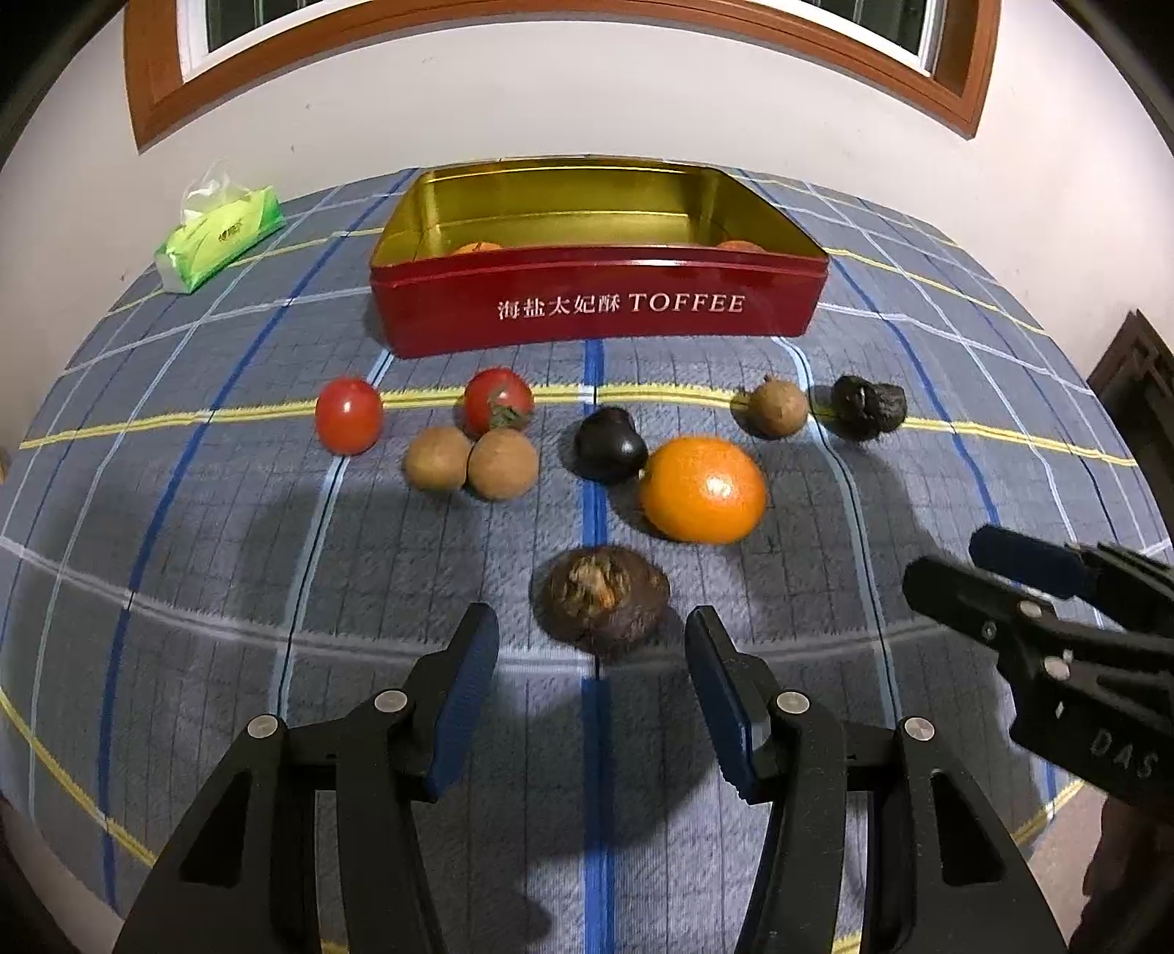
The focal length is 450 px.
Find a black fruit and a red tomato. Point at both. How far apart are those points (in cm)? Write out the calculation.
Black fruit: pixel (609, 448), depth ~ 15.1 cm
Red tomato: pixel (348, 412), depth ~ 15.0 cm
Difference across the image ~ 9.8 cm
Depth difference = 15.1 - 15.0 = 0.1 cm
Straight-line distance = sqrt(difference across the image**2 + depth difference**2) = sqrt(9.8**2 + 0.1**2) = 9.8 cm
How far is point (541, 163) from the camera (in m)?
0.269
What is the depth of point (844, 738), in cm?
6.2
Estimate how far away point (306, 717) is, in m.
0.110
